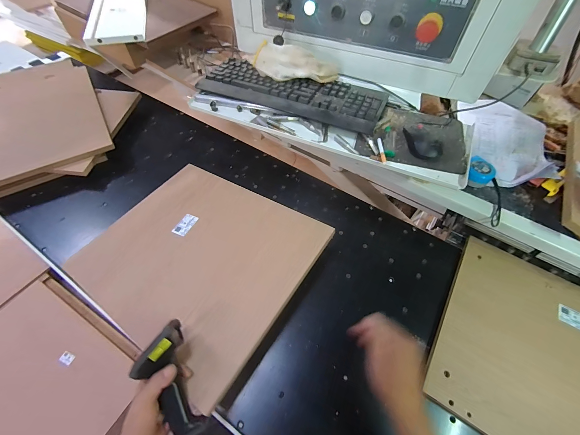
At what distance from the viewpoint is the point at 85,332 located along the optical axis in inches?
63.69

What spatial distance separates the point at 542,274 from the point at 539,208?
0.163 m

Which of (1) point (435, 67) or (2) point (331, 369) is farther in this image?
(1) point (435, 67)

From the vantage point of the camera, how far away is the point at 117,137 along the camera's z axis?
869 millimetres

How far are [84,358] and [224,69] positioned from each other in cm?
192.5

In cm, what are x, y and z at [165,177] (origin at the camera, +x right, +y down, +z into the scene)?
(-37.4, -12.1, 79.7)

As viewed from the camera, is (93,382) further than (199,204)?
Yes

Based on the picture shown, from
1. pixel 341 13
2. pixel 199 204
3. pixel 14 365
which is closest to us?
pixel 341 13

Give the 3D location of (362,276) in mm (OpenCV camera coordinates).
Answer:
(175, 141, 634)

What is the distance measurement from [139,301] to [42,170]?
0.551 meters

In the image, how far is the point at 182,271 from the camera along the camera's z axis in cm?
58.6

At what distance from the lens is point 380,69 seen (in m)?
0.638

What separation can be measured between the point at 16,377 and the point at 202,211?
184.6cm

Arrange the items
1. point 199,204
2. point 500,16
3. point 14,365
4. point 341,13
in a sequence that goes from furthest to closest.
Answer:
1. point 14,365
2. point 199,204
3. point 341,13
4. point 500,16

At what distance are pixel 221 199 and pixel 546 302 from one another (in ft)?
2.633

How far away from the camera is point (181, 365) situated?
0.439 metres

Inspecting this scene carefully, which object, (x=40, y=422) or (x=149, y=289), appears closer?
(x=149, y=289)

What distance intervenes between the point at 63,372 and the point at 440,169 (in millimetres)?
2239

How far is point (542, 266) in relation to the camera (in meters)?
0.642

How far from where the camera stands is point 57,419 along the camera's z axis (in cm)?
158.5

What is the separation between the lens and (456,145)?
54.9 centimetres

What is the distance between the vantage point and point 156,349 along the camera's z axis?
1.294ft

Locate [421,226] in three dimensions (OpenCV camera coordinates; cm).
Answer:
(71.6, 5.1, 144.2)
